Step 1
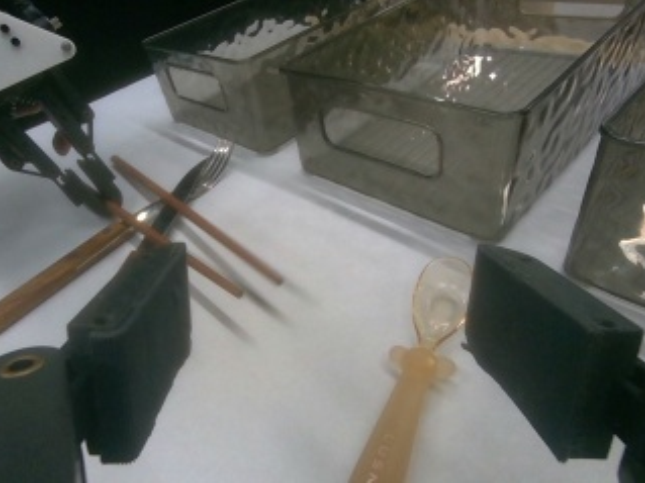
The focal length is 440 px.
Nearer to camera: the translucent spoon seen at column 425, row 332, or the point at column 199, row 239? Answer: translucent spoon seen at column 425, row 332
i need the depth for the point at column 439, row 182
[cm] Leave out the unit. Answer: 23.9
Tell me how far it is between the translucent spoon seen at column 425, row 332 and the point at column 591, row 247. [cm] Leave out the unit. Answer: 8.0
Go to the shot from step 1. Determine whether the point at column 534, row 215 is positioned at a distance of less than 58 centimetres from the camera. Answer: Yes
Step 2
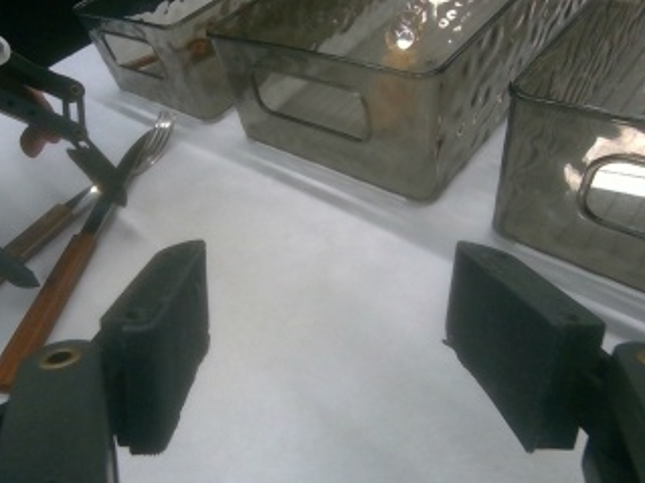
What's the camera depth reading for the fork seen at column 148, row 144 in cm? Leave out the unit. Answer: 32.0
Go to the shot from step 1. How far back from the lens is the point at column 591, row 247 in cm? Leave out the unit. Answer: 20.0
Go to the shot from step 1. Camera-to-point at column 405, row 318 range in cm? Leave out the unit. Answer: 21.5
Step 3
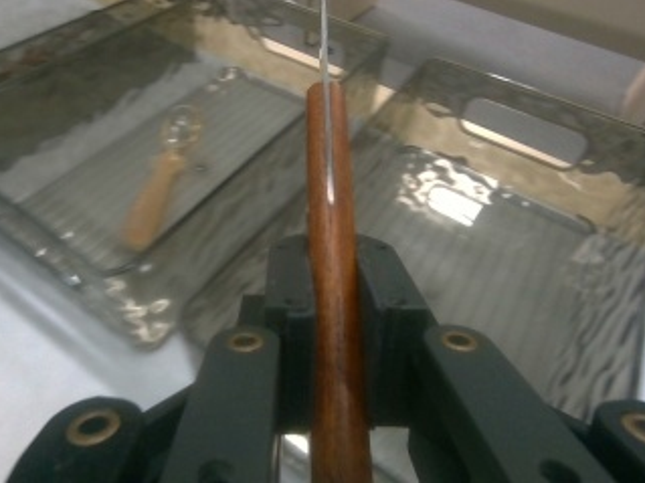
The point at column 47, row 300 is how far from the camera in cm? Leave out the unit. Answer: 23.9
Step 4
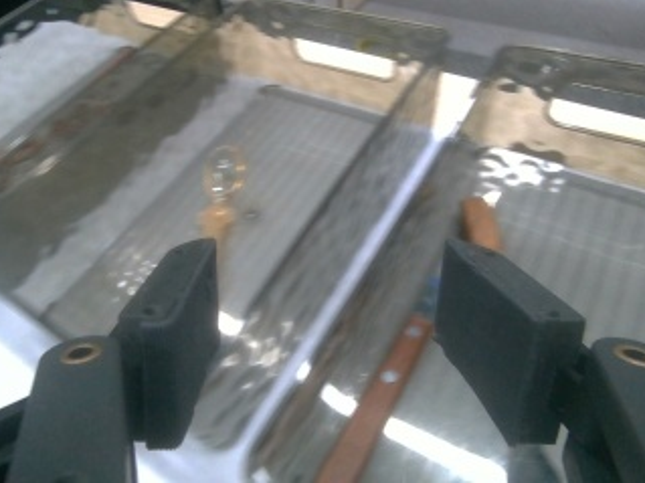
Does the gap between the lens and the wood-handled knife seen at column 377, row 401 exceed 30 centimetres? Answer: No
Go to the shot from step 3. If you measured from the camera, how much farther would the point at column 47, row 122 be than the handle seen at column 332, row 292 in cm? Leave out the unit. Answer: 17.9
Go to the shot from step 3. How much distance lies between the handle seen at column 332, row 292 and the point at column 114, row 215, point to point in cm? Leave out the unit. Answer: 23.6
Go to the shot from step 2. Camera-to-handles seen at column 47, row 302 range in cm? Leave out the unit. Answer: 22.6
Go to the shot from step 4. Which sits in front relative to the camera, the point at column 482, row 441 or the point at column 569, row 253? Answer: point at column 482, row 441
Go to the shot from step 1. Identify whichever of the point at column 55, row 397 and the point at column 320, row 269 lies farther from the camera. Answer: point at column 320, row 269
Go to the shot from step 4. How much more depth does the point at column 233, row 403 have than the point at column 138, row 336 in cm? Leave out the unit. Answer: 12.3
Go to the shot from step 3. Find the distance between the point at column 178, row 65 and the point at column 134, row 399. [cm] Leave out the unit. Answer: 26.9
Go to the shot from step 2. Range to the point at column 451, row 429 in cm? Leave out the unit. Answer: 16.5
